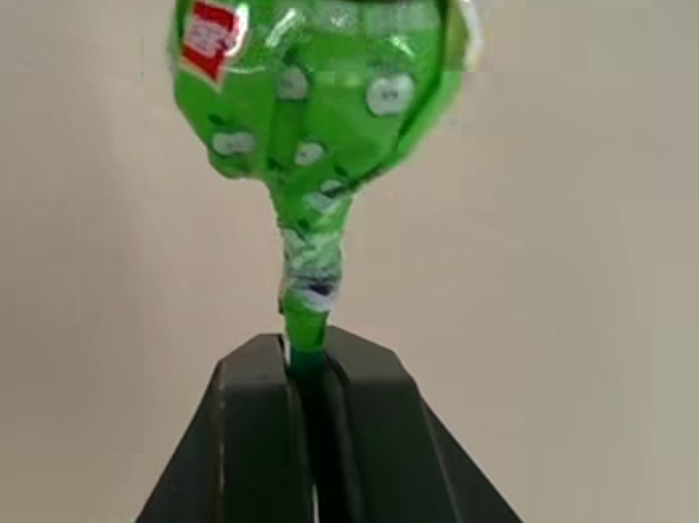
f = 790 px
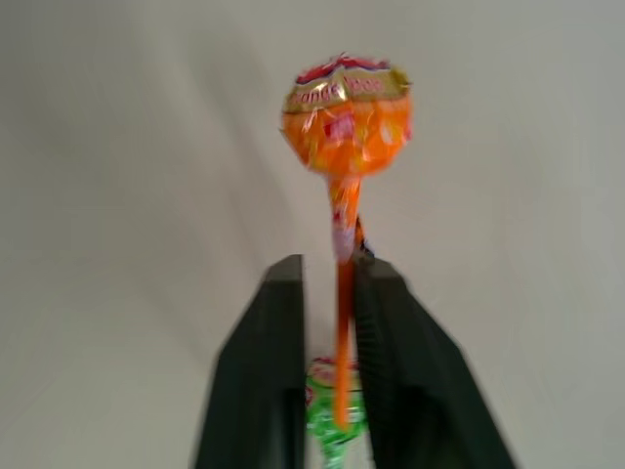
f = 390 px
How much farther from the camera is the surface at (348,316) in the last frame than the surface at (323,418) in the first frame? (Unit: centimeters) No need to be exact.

2 cm

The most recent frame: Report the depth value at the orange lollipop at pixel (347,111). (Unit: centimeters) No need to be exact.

8 cm

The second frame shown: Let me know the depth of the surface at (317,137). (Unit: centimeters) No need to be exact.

8 cm

